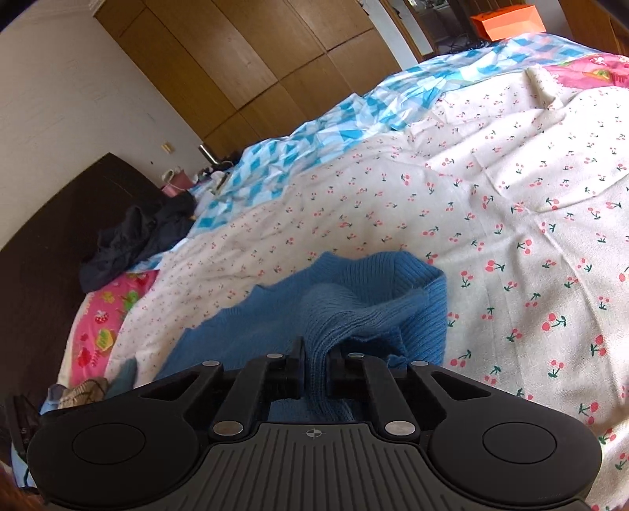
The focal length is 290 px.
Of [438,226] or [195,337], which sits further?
[195,337]

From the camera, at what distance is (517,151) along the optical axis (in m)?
0.260

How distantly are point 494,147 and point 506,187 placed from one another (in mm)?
96

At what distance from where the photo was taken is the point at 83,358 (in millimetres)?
579

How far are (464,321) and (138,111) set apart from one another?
2.359 m

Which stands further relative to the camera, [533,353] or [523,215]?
[523,215]

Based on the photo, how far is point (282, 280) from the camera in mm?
386

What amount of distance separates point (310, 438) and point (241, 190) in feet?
2.986

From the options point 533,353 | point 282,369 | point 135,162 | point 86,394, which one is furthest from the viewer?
point 135,162

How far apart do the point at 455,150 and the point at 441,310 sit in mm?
268

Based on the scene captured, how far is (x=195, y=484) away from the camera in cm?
3.9

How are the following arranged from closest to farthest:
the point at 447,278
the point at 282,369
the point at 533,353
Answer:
the point at 282,369 → the point at 533,353 → the point at 447,278

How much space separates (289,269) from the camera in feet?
1.333

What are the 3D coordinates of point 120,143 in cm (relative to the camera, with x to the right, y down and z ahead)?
(-123.7, -81.5, 144.0)

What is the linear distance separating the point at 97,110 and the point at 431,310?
6.965ft

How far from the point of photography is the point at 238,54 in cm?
170.6

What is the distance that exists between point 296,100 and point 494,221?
2.158 meters

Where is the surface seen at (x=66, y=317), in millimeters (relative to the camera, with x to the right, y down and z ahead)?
(-940, 174, 802)

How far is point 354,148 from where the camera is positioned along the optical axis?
1.807ft

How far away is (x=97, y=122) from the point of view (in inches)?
50.14

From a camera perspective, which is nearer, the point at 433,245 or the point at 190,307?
the point at 433,245

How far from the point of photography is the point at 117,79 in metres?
1.488

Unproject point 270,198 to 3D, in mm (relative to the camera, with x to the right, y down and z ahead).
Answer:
(-109, -179, 696)
